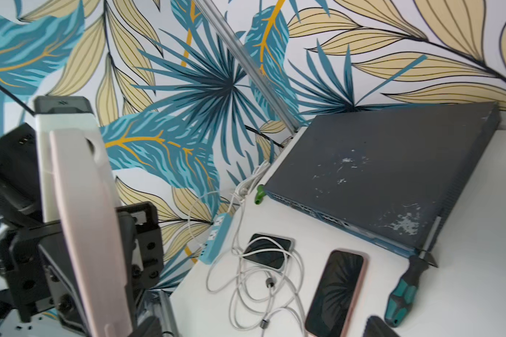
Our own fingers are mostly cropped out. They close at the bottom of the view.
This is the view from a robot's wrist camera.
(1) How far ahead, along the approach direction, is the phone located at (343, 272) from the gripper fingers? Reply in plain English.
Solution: To be level with the phone located at (343, 272), the gripper must still advance 27.1 cm.
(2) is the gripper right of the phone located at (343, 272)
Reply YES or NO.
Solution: NO.
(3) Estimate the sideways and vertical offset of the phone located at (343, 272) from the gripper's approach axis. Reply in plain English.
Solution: To center the phone located at (343, 272) on the tool axis, the gripper moves 14.6 cm to the right and 23.7 cm down.
